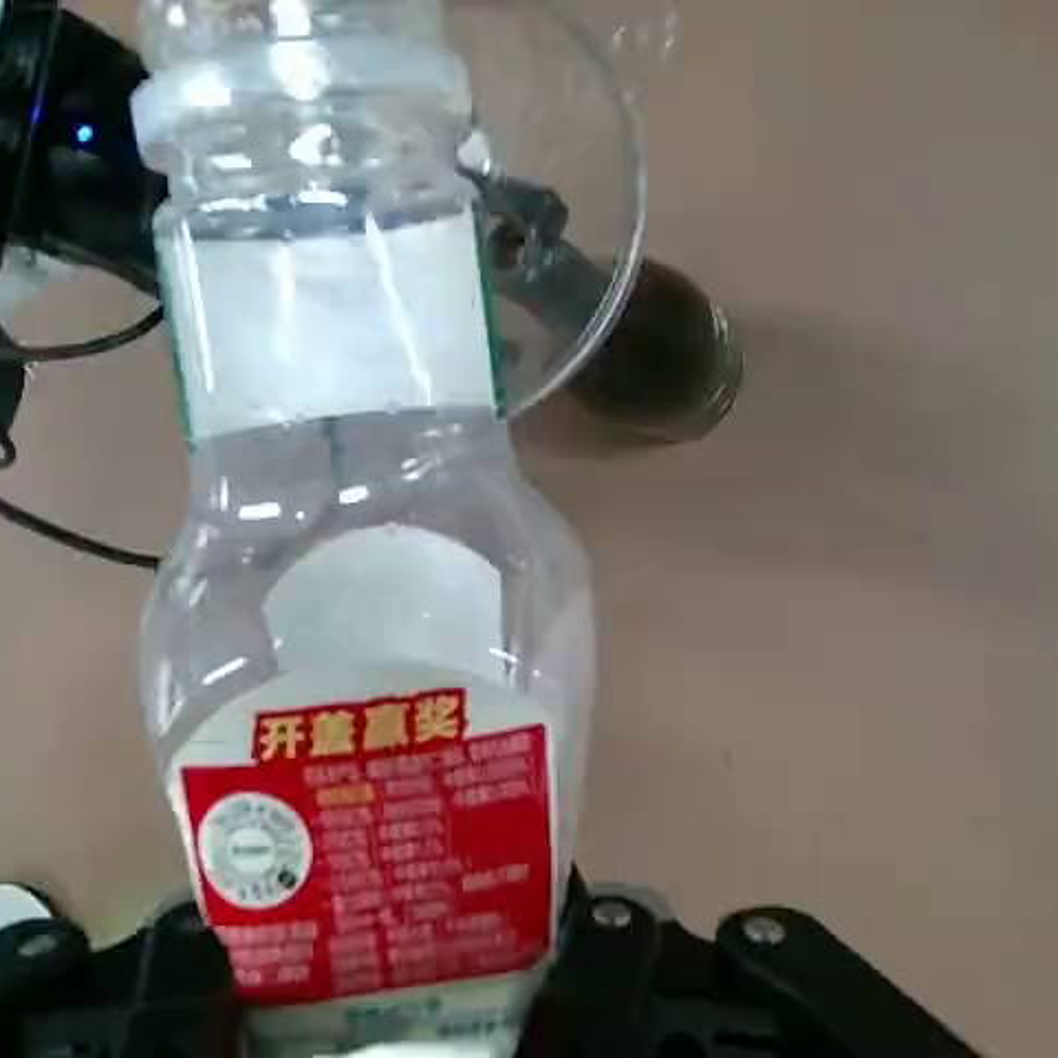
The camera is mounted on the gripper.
**Question:** What width must the gripper clear to close on the red label at <375, 858>?
**Answer:** I'd put it at 3.9 centimetres.

